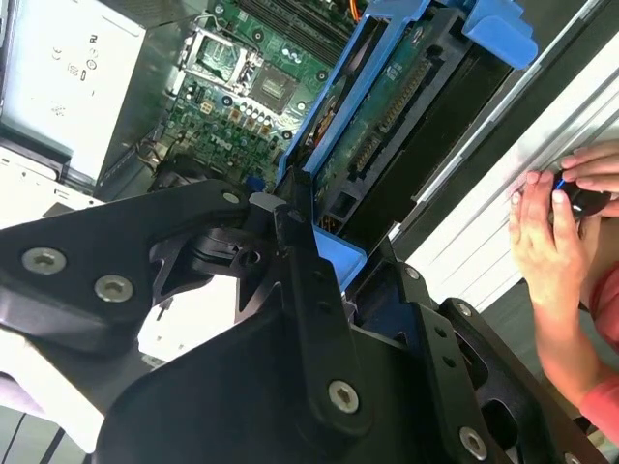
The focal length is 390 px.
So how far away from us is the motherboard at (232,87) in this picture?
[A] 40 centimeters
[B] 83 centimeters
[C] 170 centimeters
[A]
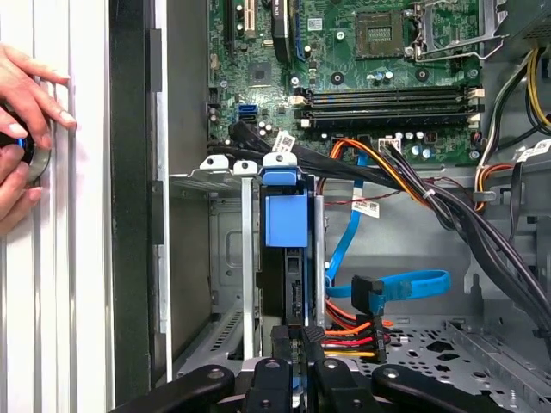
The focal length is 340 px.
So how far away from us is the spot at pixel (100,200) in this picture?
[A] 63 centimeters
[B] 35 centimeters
[B]
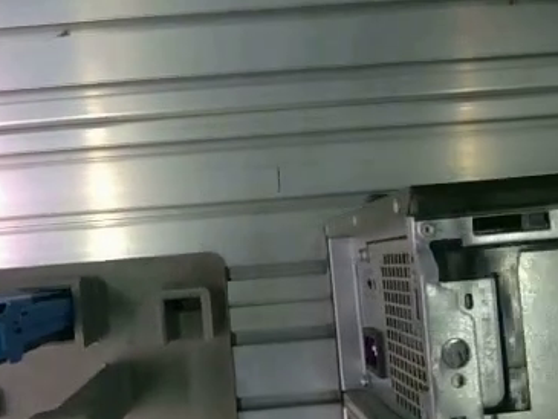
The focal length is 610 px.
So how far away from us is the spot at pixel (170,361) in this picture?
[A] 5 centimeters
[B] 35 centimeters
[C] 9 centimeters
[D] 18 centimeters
[B]
